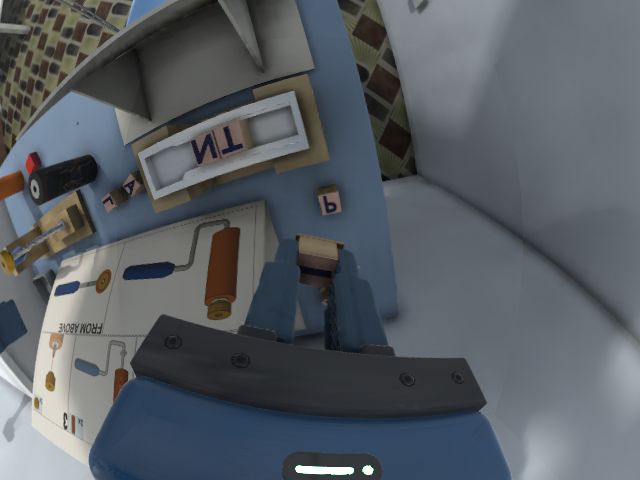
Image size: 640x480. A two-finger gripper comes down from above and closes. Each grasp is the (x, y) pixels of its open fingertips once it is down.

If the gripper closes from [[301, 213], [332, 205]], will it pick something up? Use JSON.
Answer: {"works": false, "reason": "finger_hits_object"}

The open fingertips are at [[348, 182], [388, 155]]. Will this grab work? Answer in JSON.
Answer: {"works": false, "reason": "misses"}

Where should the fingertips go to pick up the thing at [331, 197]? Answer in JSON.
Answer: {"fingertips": [[309, 200], [348, 193]]}

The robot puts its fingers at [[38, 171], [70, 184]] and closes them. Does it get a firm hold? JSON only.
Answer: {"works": true}

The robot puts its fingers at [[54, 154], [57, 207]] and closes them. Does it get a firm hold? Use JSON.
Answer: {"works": true}

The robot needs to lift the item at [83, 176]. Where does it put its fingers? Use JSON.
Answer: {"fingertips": [[48, 157], [59, 205]]}

